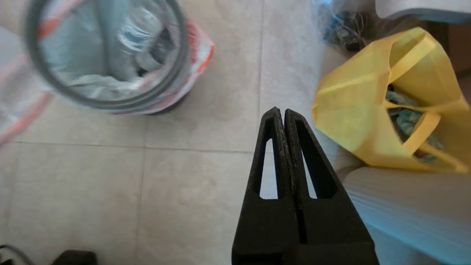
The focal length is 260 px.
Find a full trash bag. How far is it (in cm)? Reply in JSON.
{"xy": [81, 48], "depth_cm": 47.9}
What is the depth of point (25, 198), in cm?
64.9
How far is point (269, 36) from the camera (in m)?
0.76
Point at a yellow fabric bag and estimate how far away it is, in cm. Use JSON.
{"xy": [367, 115], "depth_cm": 58.1}
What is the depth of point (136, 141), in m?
0.70
